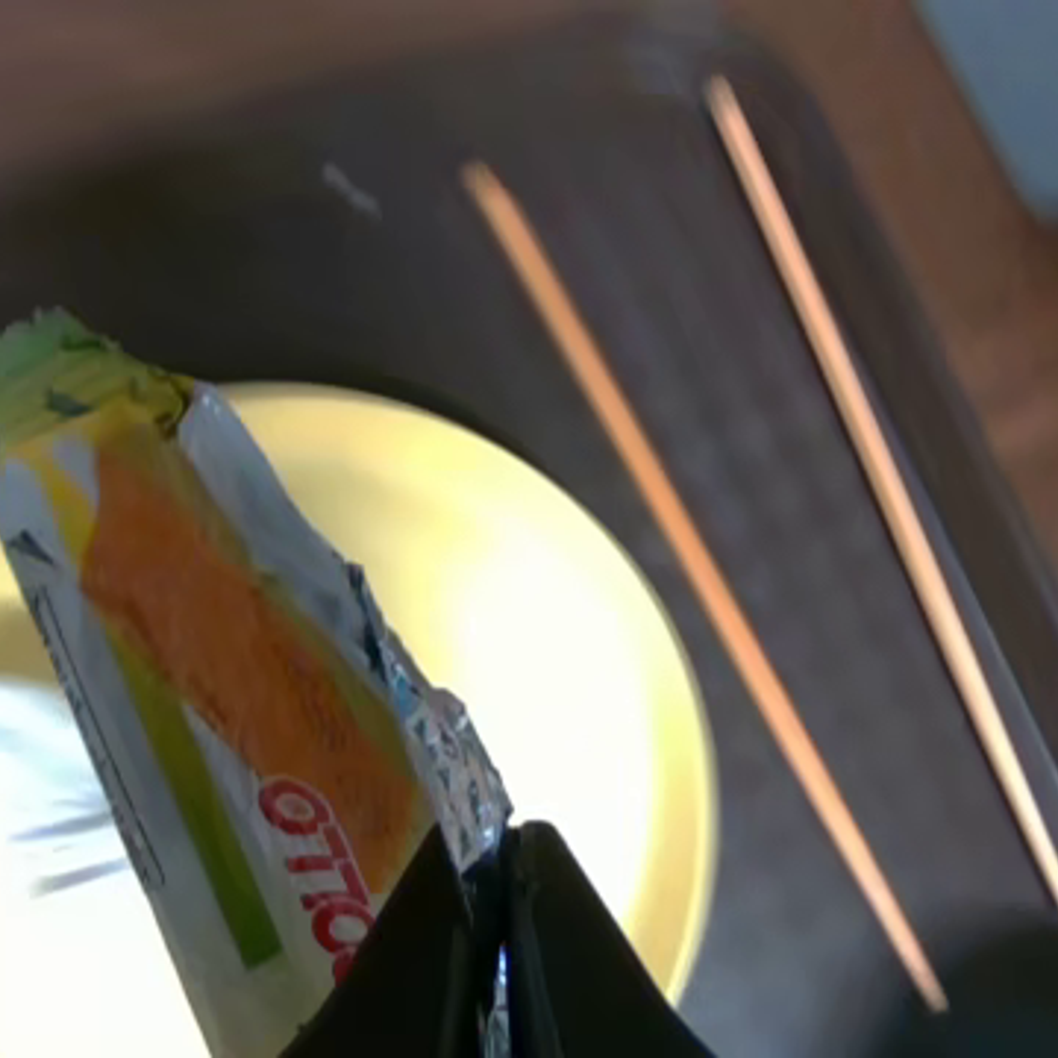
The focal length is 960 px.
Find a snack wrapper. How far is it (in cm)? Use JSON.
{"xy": [289, 753], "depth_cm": 9.8}
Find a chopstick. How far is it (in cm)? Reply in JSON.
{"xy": [742, 145], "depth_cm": 26.6}
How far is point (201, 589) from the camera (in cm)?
10.2
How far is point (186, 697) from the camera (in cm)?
10.1
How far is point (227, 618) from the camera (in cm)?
10.1
